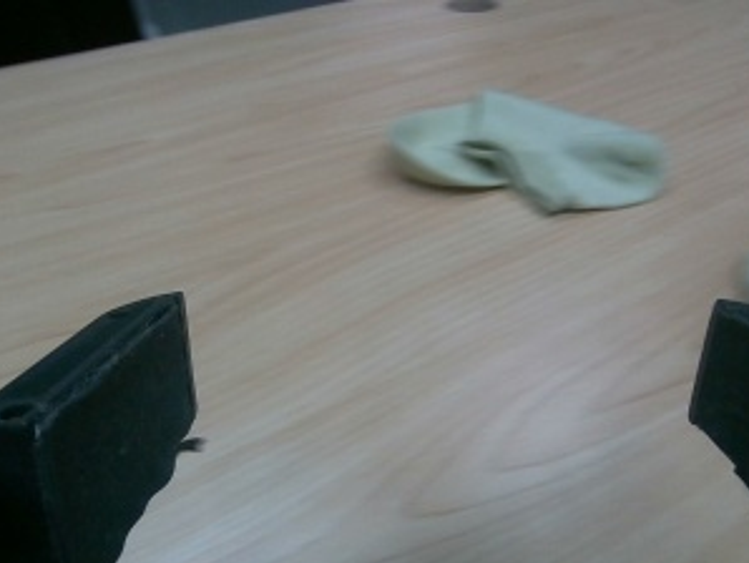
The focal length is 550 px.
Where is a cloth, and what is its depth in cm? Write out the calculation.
Position in the image: (579, 162)
Opposite edges: (397, 121), (661, 185)
Size in the image = sqrt((661 - 397)^2 + (185 - 121)^2) = 272 px
Real size ≈ 13.6 cm
Distance = focal length * real size / size in the image = 550 * 13.6 / 272 = 27.5 cm
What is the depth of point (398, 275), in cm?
22.5
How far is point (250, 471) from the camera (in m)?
0.16
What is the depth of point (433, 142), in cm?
29.6
